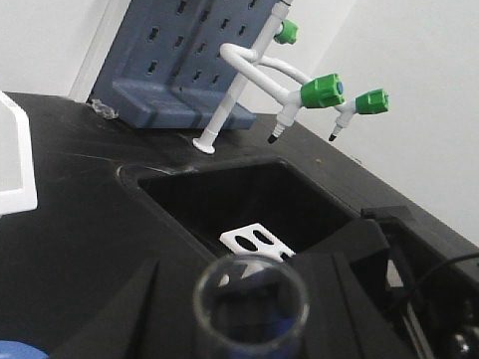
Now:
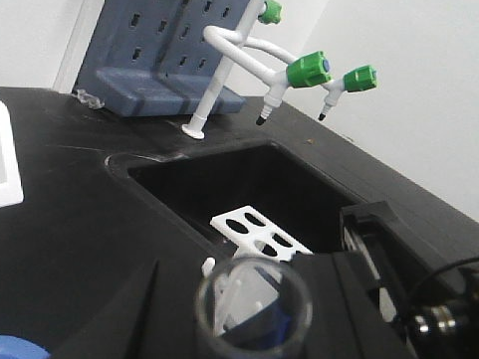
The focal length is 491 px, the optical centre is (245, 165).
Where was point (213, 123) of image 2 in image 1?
[224, 139]
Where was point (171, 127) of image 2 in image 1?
[182, 141]
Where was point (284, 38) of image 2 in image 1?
[298, 58]
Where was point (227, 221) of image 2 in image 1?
[236, 237]
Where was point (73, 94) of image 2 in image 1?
[88, 104]
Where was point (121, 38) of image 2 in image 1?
[139, 51]
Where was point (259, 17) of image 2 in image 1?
[275, 37]
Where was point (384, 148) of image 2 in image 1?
[393, 172]
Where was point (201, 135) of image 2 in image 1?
[211, 150]
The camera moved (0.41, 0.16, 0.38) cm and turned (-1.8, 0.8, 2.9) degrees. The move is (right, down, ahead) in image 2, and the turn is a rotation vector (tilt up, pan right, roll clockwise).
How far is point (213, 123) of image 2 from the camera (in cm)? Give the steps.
Same point in image 1: (224, 139)
Lens distortion: small
Corrected for the turn = (224, 139) rotated by (1.8, -0.8, -2.9) degrees = (215, 125)
Parallax in x = 215 - 213 = 2 px, too small to triangulate
Depth by eye ~ 98.6 cm
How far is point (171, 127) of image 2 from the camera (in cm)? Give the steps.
Same point in image 1: (182, 141)
Lens distortion: small
Corrected for the turn = (182, 141) rotated by (1.8, -0.8, -2.9) degrees = (173, 129)
Parallax in x = 173 - 171 = 2 px, too small to triangulate
Depth by eye ~ 86.1 cm
